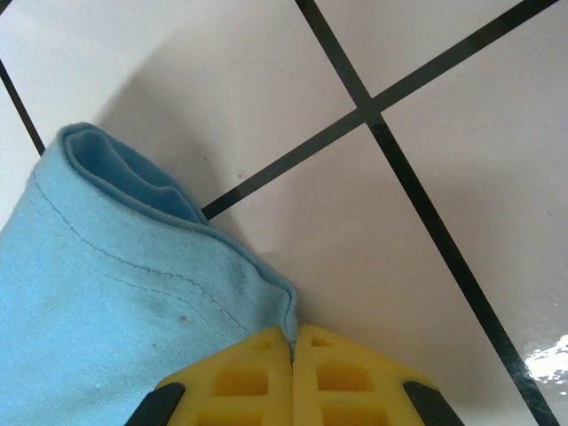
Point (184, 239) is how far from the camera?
It's about 10.1 centimetres away.
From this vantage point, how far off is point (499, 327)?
I'd estimate 8.0 centimetres.
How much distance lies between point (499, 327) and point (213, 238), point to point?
My estimate is 7.5 centimetres.
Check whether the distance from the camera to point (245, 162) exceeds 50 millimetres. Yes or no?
yes
